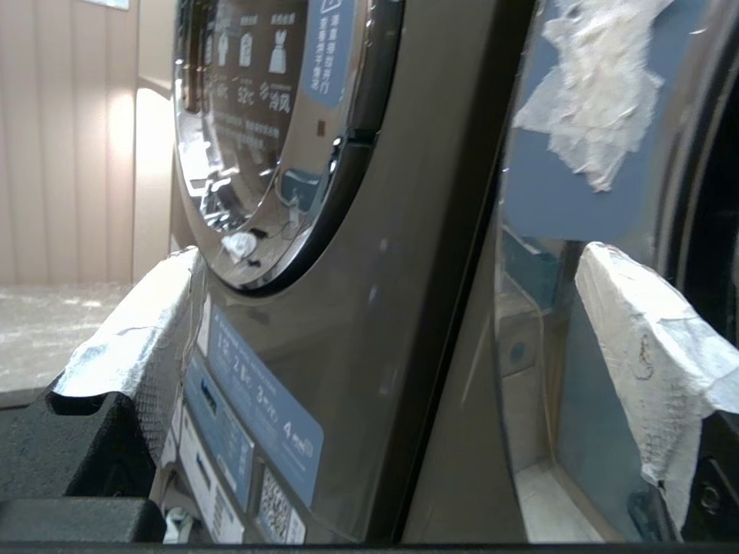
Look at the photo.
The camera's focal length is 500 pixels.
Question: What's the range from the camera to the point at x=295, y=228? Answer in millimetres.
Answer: 453mm

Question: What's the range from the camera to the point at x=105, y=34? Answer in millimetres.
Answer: 1210mm

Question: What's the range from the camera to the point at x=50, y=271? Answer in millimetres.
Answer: 1349mm

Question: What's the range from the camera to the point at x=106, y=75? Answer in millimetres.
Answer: 1247mm

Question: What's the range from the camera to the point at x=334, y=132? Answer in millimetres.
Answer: 395mm

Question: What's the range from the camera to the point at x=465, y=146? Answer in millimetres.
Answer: 340mm

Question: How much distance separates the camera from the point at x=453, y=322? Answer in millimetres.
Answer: 379mm

